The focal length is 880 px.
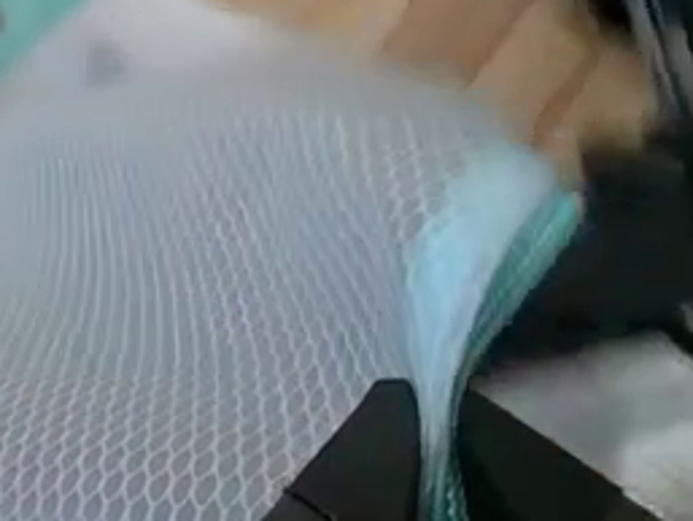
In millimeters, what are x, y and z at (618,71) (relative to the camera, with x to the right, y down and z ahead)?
(142, -98, 454)

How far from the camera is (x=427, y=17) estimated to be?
1.329ft

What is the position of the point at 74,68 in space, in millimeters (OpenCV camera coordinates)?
(-97, -68, 310)

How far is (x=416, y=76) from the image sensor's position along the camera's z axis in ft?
1.279

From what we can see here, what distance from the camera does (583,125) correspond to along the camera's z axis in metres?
0.428

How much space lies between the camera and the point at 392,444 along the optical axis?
0.084m

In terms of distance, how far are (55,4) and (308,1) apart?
10.8 cm

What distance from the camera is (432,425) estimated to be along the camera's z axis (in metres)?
0.091

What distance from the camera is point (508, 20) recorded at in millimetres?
430

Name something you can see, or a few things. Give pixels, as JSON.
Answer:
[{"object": "mesh bag", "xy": [101, 284]}]

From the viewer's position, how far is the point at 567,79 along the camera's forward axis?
1.425 ft

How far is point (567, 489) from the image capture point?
7.4cm

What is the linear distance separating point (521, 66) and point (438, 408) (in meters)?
0.355
